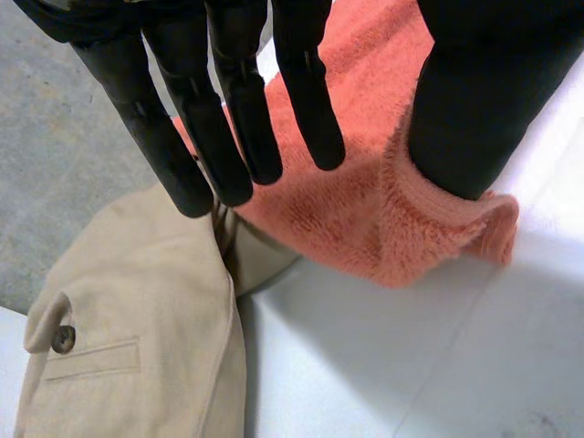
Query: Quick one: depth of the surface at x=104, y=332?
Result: Approximately 18.3 cm.
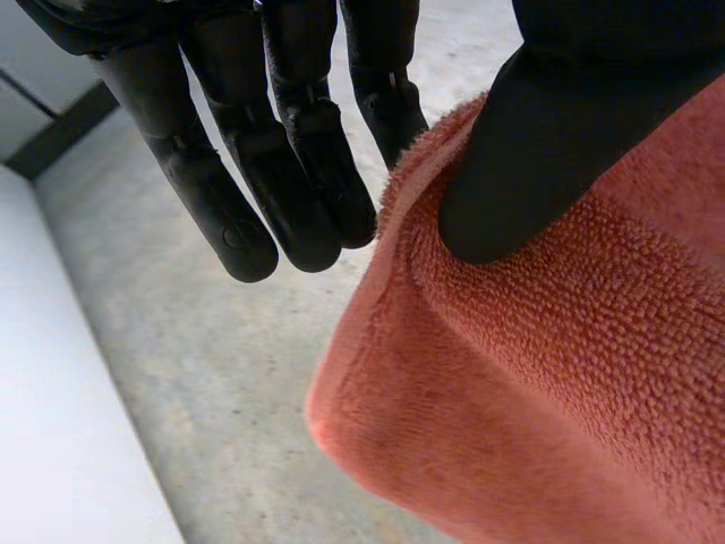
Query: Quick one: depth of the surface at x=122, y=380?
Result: Approximately 139.2 cm.
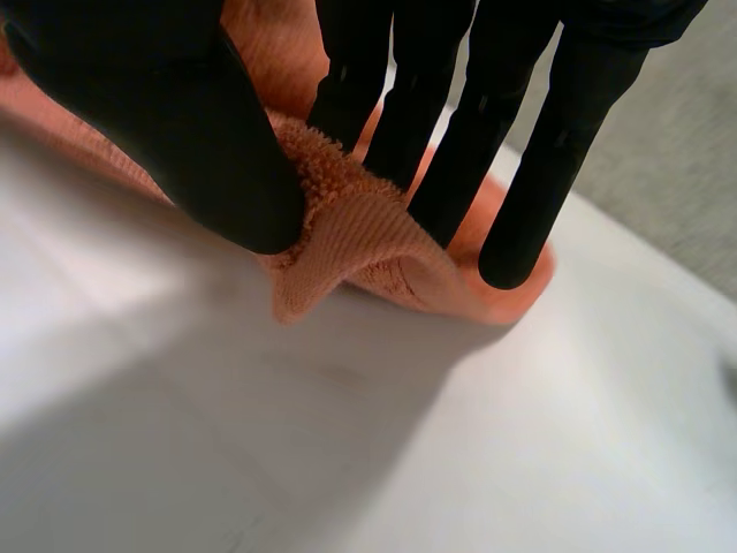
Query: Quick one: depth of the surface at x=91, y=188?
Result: Approximately 18.9 cm.
